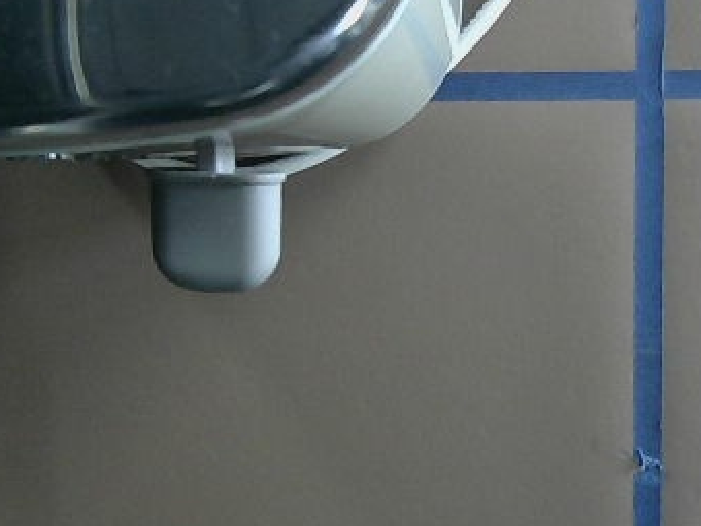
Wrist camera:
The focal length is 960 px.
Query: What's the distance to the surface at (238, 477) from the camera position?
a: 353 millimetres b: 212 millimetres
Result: a: 353 millimetres
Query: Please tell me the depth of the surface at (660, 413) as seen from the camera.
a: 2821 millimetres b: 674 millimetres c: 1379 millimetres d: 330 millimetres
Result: d: 330 millimetres
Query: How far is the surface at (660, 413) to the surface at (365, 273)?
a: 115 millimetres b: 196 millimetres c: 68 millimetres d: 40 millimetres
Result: a: 115 millimetres
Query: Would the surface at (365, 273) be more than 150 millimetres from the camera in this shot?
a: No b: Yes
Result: b: Yes
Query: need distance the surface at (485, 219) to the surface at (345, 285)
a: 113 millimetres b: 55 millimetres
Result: b: 55 millimetres
